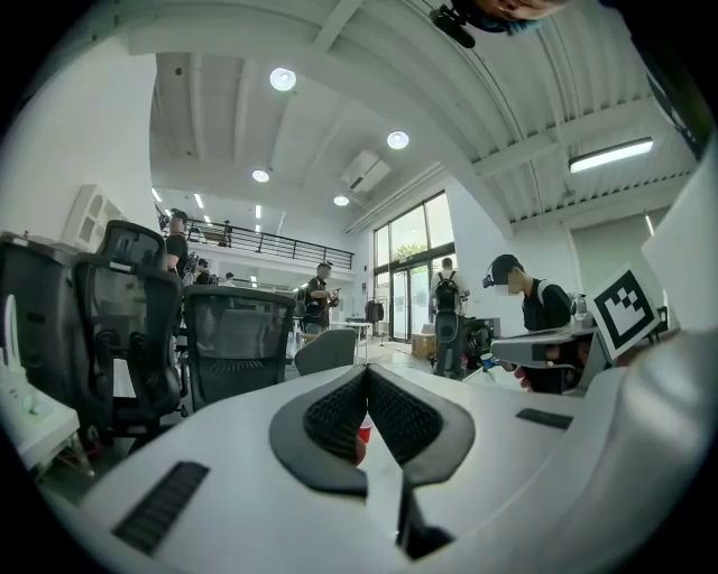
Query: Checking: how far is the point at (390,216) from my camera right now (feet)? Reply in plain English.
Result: Depth: 19.3 feet.
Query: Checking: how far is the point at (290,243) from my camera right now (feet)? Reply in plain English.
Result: Depth: 17.9 feet.
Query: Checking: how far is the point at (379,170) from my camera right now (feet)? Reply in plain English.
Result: Depth: 14.4 feet.
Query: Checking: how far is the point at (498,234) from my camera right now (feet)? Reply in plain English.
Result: Depth: 9.6 feet.
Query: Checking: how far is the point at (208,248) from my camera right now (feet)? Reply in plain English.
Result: Depth: 12.7 feet.
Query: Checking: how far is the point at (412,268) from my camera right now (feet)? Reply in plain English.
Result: Depth: 16.7 feet.
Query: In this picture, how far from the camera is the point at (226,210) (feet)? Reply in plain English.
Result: About 13.8 feet from the camera.
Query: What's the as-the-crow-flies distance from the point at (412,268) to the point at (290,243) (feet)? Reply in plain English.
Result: My estimate is 13.5 feet.
